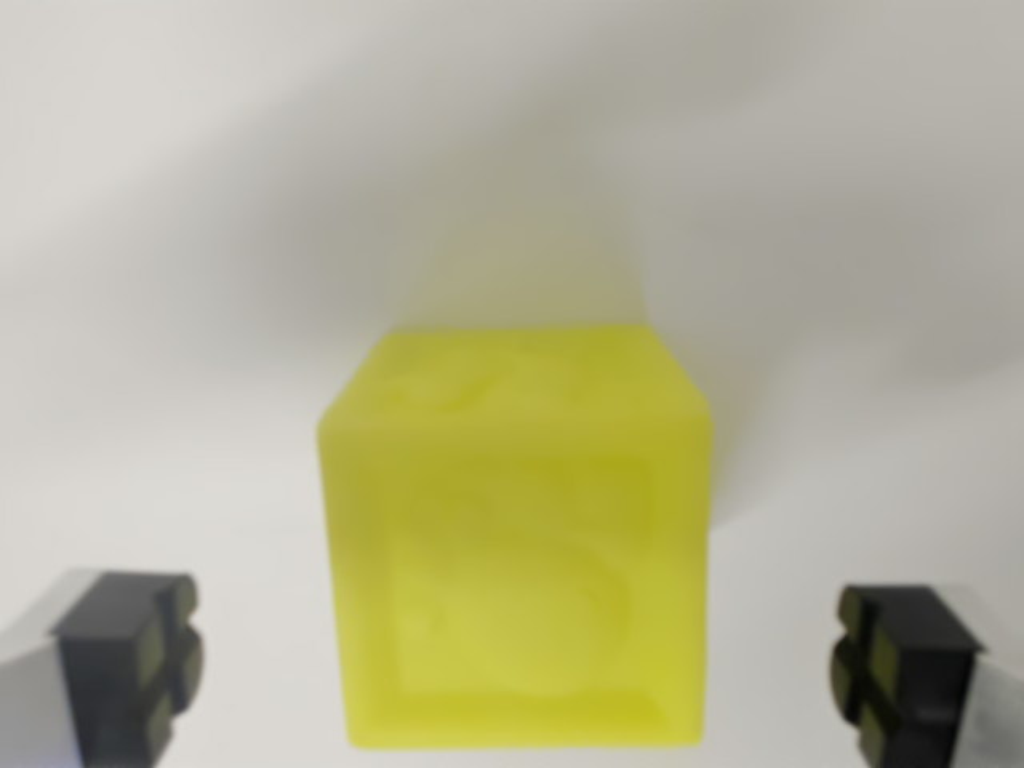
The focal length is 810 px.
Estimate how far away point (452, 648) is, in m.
0.12
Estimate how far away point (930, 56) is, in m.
0.14
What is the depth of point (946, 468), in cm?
16.4
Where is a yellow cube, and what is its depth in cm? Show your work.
Position in the image: (517, 472)
Endpoints: (329, 539), (705, 535)
Size in the image = √((705 - 329)² + (539 - 535)²) = 376 px
Real size ≈ 5.4 cm
Depth = focal length × real size / size in the image = 810 × 5.4 / 376 = 11.6 cm
